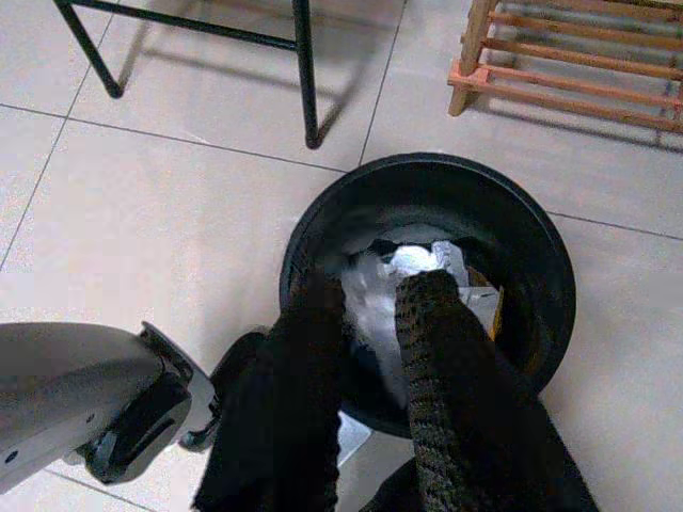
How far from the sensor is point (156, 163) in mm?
724

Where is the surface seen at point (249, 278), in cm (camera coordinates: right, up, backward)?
(-14.0, -3.9, -65.3)

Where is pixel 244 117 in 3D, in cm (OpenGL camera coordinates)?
(-16.2, 22.7, -71.9)

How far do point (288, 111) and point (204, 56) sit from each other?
0.657 ft

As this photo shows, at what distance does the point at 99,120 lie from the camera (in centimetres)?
76.3

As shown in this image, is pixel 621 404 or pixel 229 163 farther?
pixel 229 163

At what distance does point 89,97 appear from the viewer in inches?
30.60

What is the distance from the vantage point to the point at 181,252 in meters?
0.679

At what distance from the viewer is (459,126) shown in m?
0.663

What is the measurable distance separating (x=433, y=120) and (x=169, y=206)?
1.468ft

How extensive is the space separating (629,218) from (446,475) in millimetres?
669

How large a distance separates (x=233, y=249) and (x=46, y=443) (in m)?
0.445

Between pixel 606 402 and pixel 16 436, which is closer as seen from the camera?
pixel 16 436

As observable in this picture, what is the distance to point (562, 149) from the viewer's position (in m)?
0.632

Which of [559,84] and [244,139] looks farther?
[244,139]

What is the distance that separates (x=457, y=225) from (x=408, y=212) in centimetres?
6.1

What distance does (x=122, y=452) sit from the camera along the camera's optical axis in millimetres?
292

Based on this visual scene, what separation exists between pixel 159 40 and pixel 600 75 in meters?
0.744

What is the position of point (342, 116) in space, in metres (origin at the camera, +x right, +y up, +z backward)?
(0.001, 0.221, -0.694)

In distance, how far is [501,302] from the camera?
1.576 ft

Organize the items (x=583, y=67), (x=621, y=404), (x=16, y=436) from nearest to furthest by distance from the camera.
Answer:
(x=16, y=436)
(x=621, y=404)
(x=583, y=67)

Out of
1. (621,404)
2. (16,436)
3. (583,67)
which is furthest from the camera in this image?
(583,67)

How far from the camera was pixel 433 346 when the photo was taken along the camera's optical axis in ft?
0.237
